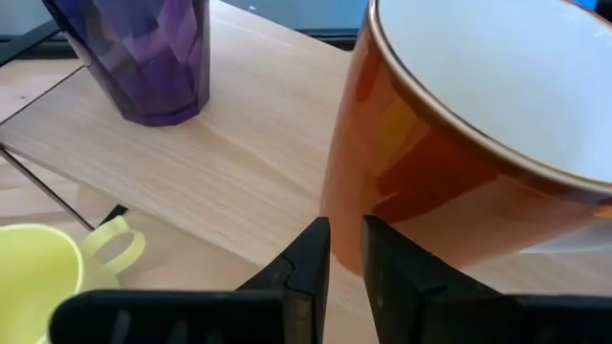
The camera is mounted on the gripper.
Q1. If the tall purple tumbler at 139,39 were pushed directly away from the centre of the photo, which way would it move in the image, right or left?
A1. left

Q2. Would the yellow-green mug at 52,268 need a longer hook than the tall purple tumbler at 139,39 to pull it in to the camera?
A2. yes

